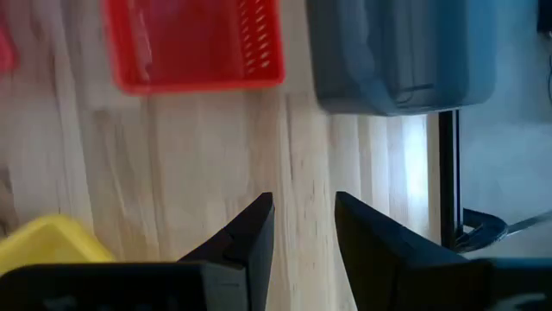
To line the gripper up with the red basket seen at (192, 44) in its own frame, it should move 0.087 meters left and 0.062 meters up.
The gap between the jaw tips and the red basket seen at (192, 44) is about 0.196 meters.
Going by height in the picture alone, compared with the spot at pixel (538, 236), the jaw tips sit higher.
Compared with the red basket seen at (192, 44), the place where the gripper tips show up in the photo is lower.
